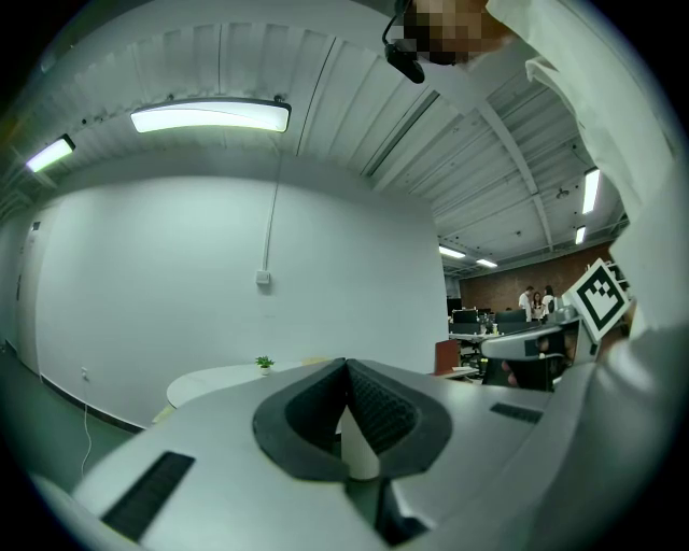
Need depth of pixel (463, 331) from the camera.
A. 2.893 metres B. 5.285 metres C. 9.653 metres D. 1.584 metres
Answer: A
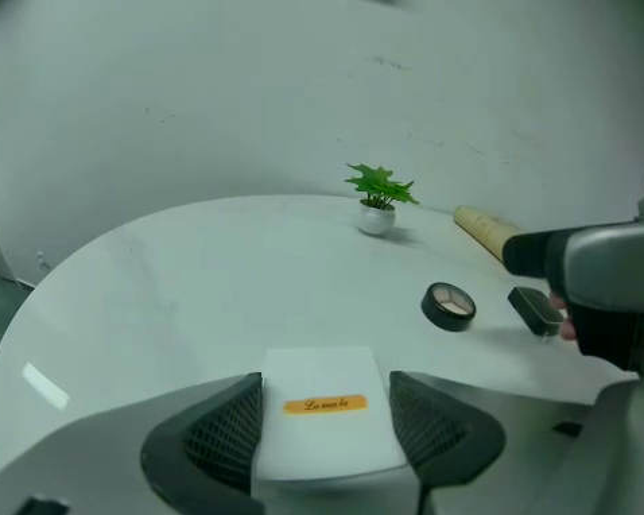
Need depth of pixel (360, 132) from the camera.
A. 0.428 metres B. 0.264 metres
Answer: A
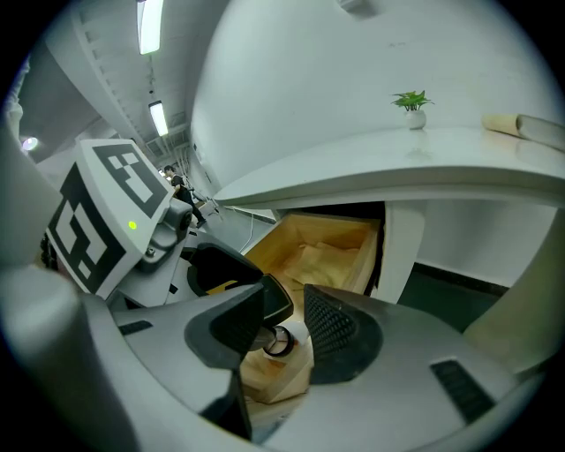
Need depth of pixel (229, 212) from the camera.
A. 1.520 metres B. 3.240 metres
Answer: B
